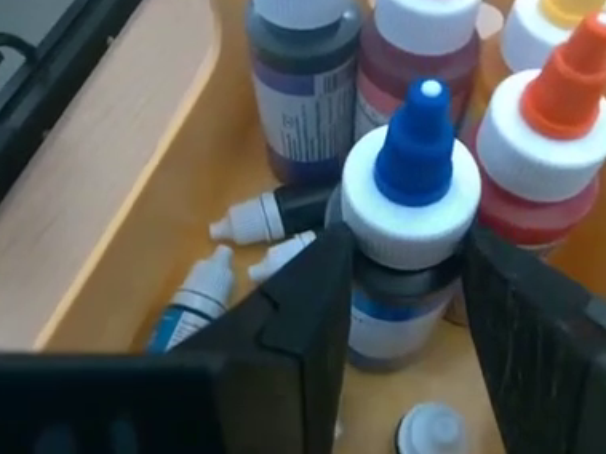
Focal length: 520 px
| the food coloring bottles seen at (443, 59) from gripper fingertips | 5.3 cm |
| gripper-frame offset to the blue-capped bottle seen at (403, 211) | 0.3 cm left, 1.5 cm up, 0.8 cm back |
